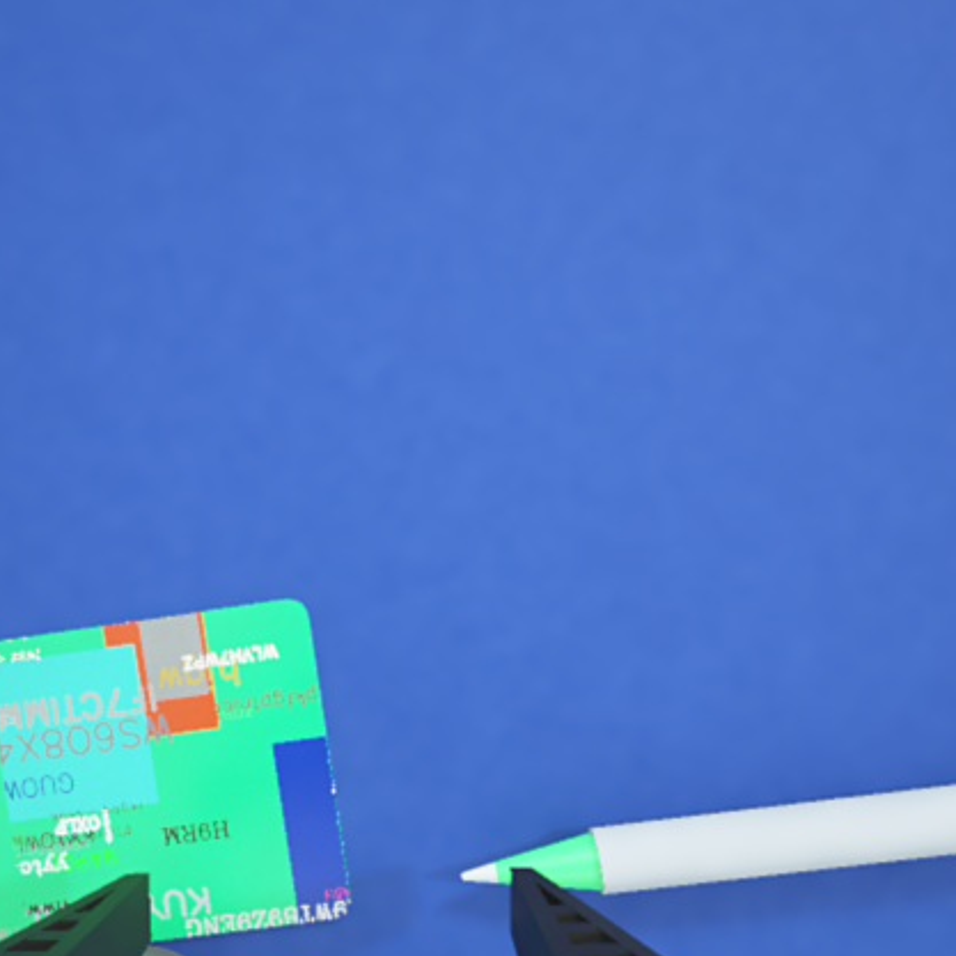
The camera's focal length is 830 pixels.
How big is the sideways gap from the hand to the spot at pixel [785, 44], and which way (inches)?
2.8 in to the right or so.
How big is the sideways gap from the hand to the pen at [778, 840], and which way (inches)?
2.7 in to the right or so.
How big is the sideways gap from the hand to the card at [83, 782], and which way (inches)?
1.7 in to the left or so.
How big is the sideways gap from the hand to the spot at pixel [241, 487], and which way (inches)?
0.6 in to the left or so.
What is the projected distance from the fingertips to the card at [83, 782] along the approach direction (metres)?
About 0.017 m, forward only.
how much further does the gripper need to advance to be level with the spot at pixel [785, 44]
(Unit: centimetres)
1.3 cm.
